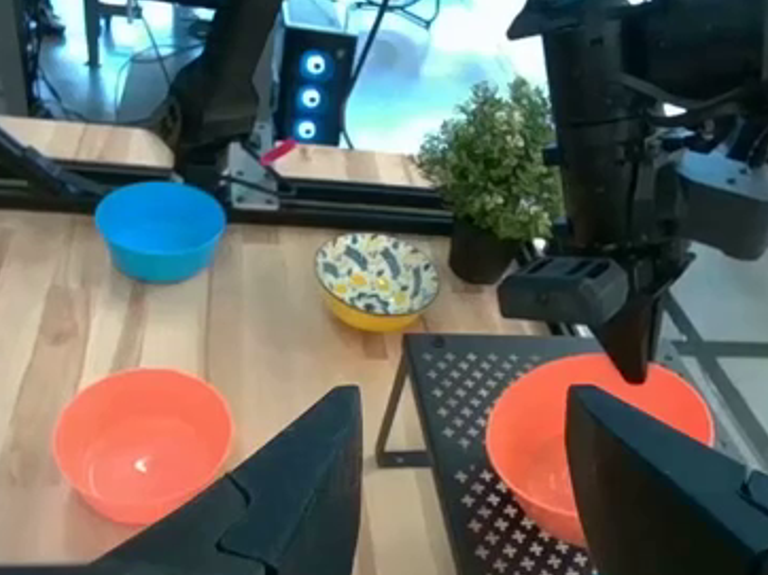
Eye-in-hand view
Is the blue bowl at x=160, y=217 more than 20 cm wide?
No
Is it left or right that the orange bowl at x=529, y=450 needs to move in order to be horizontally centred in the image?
Left
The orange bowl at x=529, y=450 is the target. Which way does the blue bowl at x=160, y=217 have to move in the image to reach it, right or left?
Right
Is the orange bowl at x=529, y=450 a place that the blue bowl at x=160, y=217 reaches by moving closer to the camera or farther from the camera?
Closer
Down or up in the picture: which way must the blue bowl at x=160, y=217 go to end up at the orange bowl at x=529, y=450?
Down
